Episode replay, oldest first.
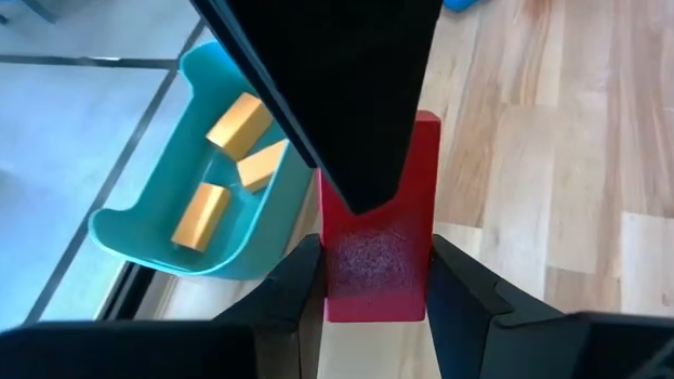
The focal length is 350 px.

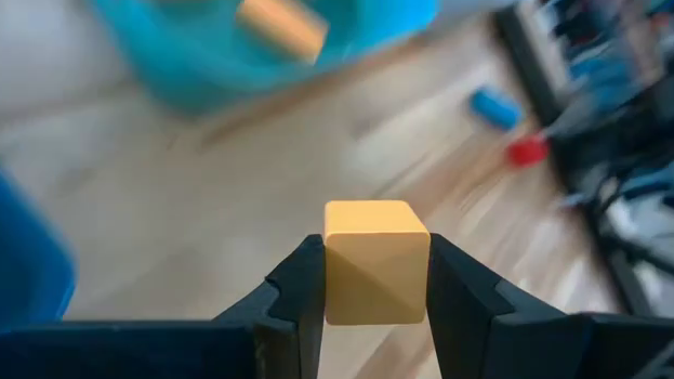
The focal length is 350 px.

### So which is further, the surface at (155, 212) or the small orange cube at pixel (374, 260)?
the surface at (155, 212)

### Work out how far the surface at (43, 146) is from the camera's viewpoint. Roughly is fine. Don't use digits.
seventeen centimetres

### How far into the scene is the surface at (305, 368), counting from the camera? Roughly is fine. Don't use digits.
seven centimetres

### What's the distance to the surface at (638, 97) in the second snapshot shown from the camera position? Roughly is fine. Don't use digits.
forty-four centimetres

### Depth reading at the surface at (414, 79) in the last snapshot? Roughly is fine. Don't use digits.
thirty-four centimetres

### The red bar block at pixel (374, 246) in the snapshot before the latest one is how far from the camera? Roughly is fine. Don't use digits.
nine centimetres

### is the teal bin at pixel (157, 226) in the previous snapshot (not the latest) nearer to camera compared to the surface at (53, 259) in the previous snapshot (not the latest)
yes

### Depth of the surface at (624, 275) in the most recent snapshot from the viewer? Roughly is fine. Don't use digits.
fifty-two centimetres

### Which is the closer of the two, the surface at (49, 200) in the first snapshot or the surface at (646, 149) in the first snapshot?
the surface at (646, 149) in the first snapshot

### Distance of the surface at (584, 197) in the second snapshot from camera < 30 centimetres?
no

